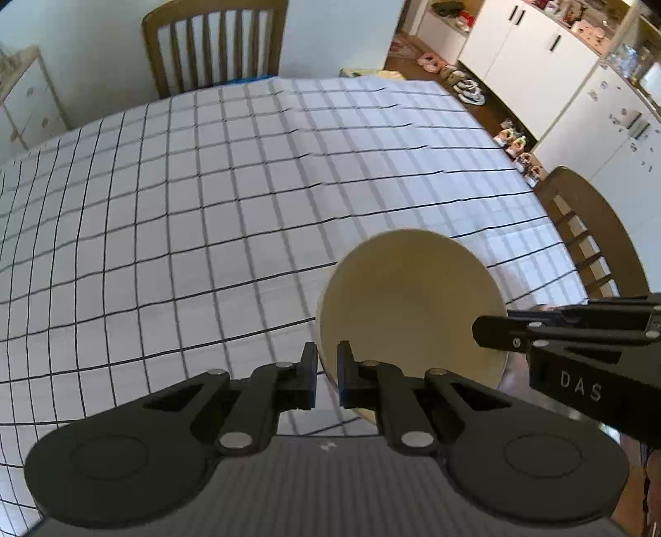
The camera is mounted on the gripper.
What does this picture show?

A black gripper is next to a cream bowl at a table with a white and black checked cloth, with wooden chairs, white cabinets and shoes in the background.

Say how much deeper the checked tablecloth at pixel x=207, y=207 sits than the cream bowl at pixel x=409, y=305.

The gap is 119mm.

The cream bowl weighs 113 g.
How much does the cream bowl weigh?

113 g

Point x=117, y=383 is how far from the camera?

The depth is 215mm.

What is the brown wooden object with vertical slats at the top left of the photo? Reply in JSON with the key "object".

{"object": "chair"}

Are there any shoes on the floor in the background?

Yes, there are several shoes on the floor.

